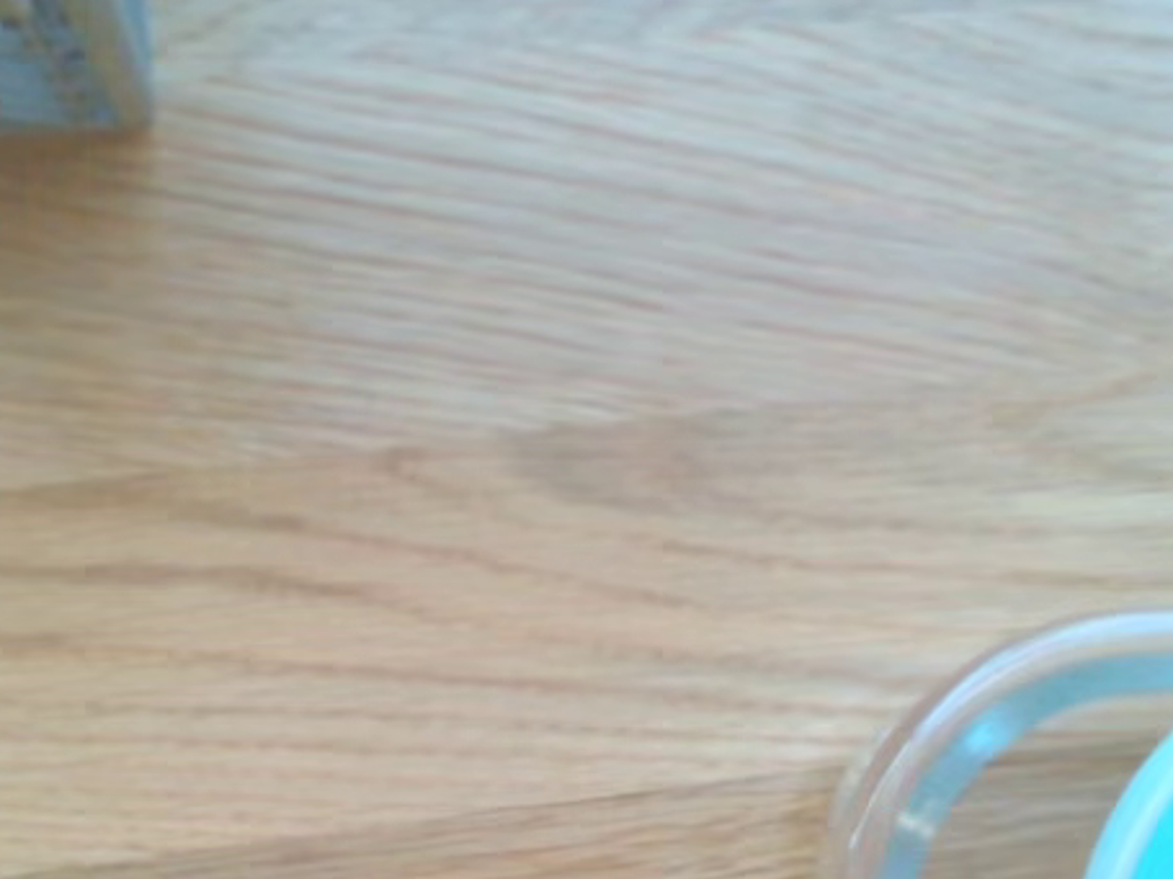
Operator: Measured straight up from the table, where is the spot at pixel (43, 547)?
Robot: Around 0.000 metres.
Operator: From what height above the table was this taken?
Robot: Around 0.210 metres.
